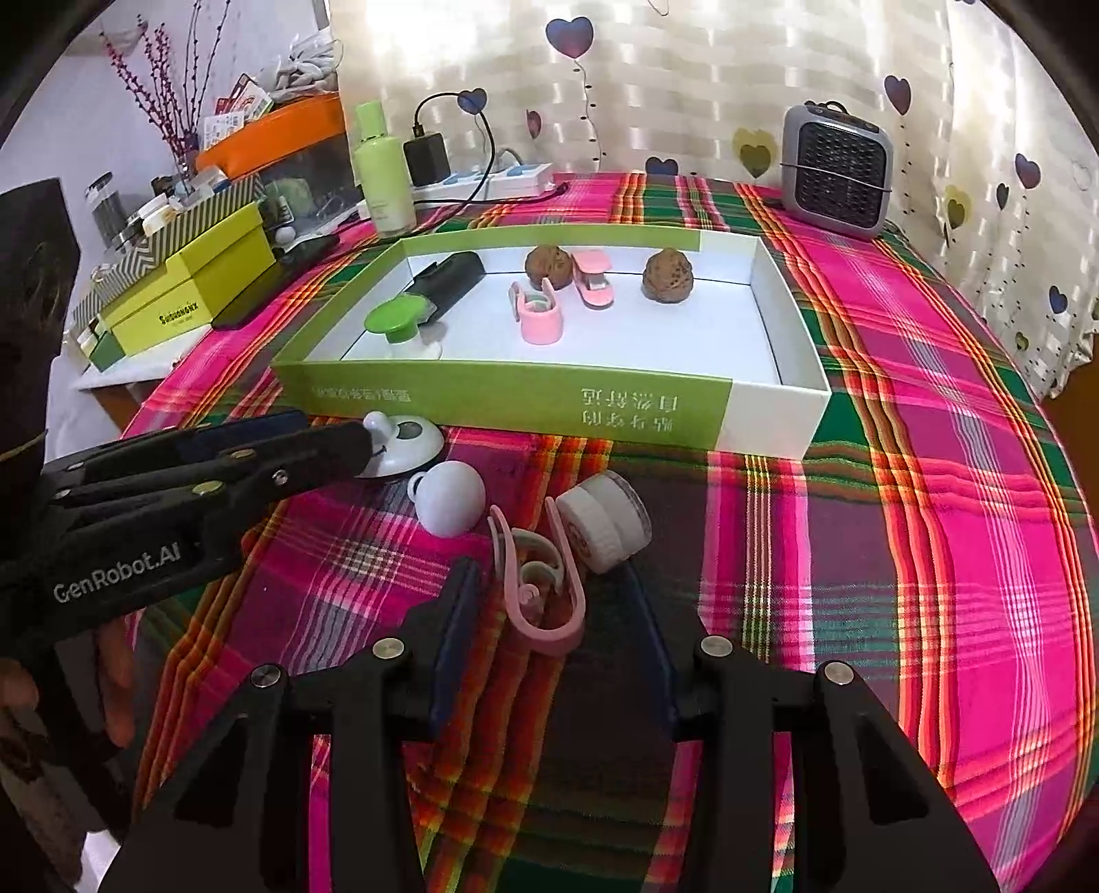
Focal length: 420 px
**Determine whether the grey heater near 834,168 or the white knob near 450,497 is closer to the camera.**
white knob

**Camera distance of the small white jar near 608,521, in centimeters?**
11.2

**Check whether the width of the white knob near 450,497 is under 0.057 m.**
yes

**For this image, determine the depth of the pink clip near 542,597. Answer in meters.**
0.111

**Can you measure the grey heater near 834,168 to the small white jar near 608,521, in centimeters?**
41.9

